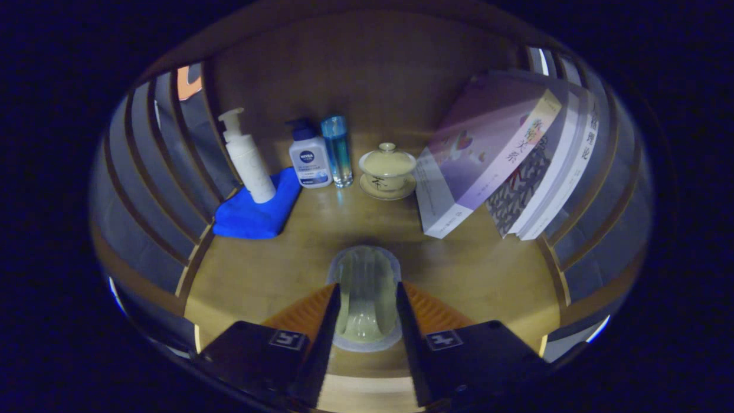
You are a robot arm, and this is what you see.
Which has more distance from the camera: the surface at column 279, row 125 or the surface at column 412, row 305? Tell me briefly. -> the surface at column 279, row 125
is the surface at column 309, row 190 behind the surface at column 508, row 215 depth-wise -> yep
Measure the surface at column 269, row 236 to the surface at column 451, row 303, straight line. Tell me briefly. -> About 24.7 cm apart.
How far does the camera sit from the surface at column 269, row 236? Tell me briefly. -> About 24.1 cm from the camera.
